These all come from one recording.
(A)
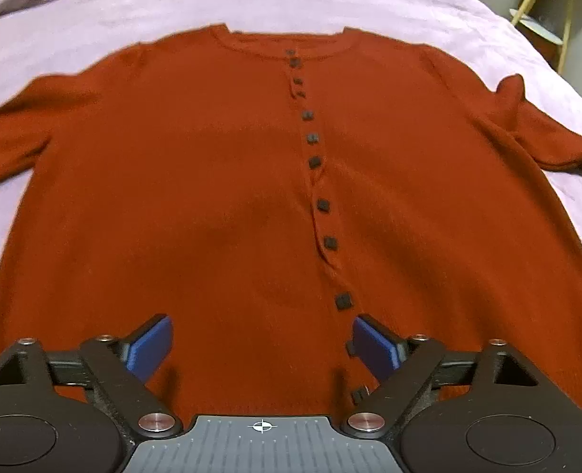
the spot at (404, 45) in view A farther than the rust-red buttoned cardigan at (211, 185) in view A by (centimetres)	17.0
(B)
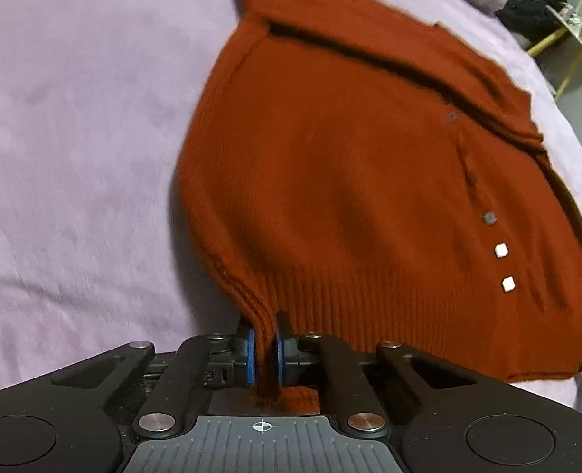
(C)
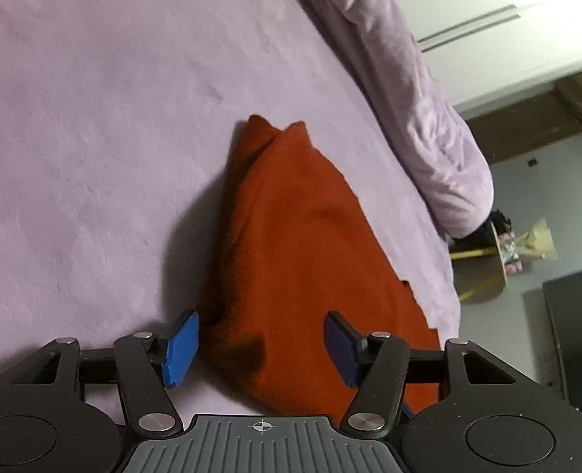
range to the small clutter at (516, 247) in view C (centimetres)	198.6
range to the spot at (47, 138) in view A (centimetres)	27.3
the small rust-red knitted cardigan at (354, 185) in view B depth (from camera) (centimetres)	20.2
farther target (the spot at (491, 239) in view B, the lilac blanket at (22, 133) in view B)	spot at (491, 239) in view B
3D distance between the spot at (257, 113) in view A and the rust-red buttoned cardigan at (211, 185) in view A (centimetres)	9.5
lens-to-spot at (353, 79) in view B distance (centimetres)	26.7
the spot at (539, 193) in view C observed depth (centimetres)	244.1
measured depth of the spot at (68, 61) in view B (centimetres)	18.3
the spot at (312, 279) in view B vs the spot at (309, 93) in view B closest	spot at (312, 279) in view B
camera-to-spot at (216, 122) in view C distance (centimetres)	23.9
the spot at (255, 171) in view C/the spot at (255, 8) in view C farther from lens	spot at (255, 8) in view C
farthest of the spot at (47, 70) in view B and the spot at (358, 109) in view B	spot at (358, 109) in view B
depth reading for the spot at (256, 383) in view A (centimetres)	17.8
